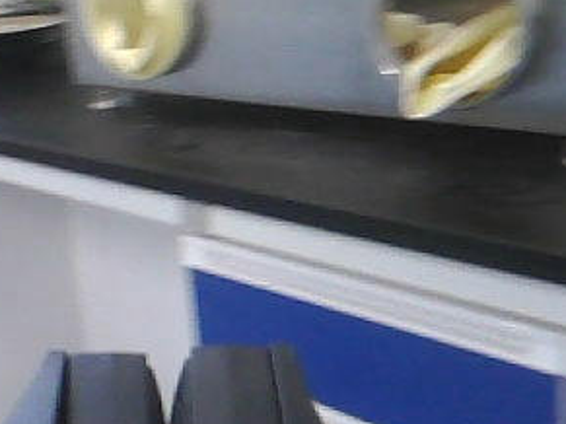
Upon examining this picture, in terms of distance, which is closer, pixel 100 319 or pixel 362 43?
pixel 362 43

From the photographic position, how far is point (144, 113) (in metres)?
1.14

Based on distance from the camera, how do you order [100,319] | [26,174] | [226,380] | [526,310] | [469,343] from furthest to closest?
[100,319] > [26,174] > [469,343] > [526,310] > [226,380]

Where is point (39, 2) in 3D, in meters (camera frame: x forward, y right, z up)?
(1.702, -0.441, 0.382)

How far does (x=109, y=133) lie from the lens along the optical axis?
1.06 meters

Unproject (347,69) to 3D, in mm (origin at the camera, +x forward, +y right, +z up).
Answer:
(942, 62, 139)

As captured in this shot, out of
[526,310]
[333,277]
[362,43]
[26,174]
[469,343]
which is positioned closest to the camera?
[526,310]

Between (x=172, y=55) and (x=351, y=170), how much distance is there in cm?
27.3

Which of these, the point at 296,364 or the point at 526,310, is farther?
the point at 526,310

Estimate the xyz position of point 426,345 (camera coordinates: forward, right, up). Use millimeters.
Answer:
(807, 115, -108)

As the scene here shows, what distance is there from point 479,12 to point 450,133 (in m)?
0.16

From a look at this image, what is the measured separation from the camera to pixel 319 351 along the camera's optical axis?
88.8cm

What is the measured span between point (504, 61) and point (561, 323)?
0.740ft

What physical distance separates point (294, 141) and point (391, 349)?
0.25m

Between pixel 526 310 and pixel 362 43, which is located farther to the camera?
pixel 362 43

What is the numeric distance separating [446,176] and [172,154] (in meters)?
0.28

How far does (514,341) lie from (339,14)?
35.4 centimetres

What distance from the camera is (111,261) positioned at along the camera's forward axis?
1.61 m

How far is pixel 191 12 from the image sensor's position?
3.389 ft

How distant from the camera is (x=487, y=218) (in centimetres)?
75.8

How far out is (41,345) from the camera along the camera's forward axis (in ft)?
5.43

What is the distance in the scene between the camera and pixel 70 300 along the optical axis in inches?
66.52

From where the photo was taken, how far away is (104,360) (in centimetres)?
12.1
